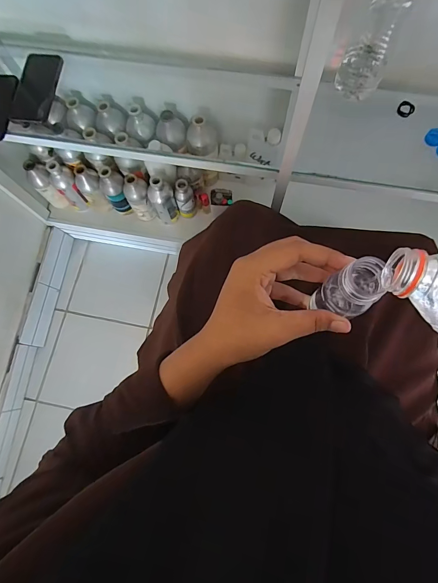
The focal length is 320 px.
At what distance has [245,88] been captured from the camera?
773 mm

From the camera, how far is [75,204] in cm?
100.7

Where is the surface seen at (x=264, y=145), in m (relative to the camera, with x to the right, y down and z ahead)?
(0.122, -0.396, 0.872)

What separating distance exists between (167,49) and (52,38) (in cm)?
26.5

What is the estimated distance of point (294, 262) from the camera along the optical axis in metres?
0.261

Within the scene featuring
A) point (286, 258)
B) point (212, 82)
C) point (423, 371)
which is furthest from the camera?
point (212, 82)

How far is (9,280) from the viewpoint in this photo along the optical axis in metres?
0.915

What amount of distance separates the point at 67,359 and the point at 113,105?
0.787 metres

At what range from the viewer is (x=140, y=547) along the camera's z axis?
0.773 feet

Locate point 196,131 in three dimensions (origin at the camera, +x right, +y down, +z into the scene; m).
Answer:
(-0.060, -0.425, 0.855)

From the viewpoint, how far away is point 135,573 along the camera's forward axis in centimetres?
22.5

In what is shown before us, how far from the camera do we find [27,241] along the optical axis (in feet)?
3.185

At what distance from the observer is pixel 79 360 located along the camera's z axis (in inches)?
43.11

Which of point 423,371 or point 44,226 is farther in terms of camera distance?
point 44,226

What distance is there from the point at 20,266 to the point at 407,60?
1.112 meters

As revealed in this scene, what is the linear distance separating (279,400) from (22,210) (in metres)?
0.924

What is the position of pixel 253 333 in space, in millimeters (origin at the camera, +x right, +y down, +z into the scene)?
(28, 35, 266)

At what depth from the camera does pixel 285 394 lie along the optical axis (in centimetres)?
38.1

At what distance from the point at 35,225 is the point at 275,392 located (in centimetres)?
94.2

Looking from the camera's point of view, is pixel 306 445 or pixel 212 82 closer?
pixel 306 445

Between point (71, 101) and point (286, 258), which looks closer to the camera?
point (286, 258)

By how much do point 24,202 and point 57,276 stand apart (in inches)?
10.25

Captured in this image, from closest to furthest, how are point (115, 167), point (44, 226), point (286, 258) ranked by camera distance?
point (286, 258), point (115, 167), point (44, 226)
